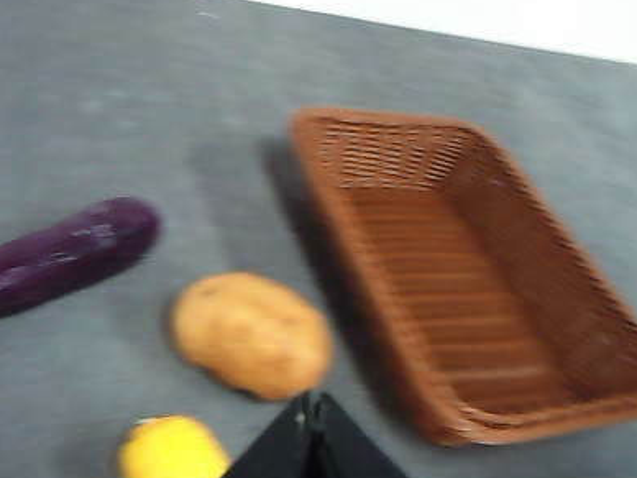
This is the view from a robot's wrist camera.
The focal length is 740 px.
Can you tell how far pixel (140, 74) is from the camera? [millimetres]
about 634mm
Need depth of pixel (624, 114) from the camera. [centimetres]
about 95.7cm
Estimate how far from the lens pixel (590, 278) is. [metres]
about 0.529m
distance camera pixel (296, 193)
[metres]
about 0.591m
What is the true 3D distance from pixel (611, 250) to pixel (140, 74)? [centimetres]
about 45.1cm
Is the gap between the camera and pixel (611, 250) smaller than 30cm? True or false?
false
